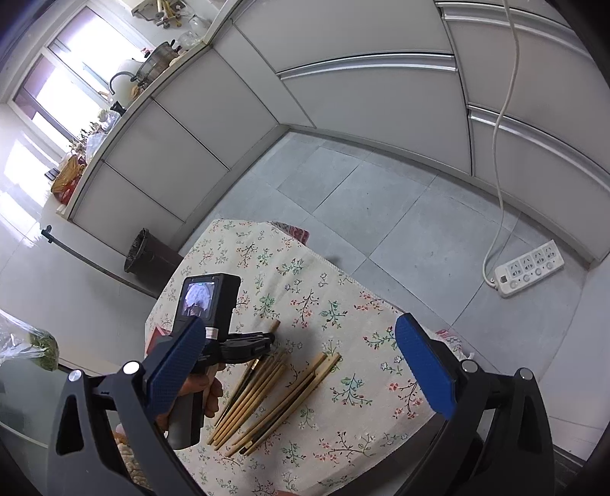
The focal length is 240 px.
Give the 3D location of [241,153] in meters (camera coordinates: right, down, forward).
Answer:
(-0.338, -0.566, 1.237)

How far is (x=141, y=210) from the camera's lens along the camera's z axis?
107.7 cm

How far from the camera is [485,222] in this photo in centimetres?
47.7

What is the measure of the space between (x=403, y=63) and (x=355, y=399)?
609 mm

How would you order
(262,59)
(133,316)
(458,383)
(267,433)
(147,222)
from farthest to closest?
(147,222), (133,316), (262,59), (267,433), (458,383)

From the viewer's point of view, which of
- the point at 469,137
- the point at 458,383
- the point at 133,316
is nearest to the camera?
the point at 458,383

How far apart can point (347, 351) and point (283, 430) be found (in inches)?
6.06

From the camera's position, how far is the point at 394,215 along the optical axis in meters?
0.65

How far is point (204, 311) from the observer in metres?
0.24

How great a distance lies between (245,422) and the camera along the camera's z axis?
30.4 cm

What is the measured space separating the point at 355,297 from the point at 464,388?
0.874 ft

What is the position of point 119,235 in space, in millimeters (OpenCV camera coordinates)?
(-1046, -99, 1059)

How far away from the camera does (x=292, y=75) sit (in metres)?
0.69

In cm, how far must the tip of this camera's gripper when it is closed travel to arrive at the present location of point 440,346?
7.6

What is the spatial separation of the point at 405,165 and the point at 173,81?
44.88 inches

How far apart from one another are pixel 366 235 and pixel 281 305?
0.40 meters

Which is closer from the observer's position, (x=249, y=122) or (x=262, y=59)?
(x=262, y=59)

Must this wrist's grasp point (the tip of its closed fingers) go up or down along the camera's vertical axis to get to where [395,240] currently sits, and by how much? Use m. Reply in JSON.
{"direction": "up", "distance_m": 0.070}

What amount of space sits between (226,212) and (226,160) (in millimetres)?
303

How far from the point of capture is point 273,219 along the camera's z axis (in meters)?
0.95

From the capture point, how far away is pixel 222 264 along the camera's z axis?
0.51 m

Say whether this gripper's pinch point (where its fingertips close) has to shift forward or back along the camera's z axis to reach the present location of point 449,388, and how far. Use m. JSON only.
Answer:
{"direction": "back", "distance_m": 0.072}

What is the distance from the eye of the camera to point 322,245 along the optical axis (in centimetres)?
75.1

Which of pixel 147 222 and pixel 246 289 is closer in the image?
pixel 246 289

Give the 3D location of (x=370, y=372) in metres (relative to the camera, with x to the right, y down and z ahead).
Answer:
(0.085, 0.147, 0.254)

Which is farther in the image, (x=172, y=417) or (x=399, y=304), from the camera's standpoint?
(x=399, y=304)

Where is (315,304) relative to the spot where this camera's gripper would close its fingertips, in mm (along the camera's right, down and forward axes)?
(21, 41, 215)
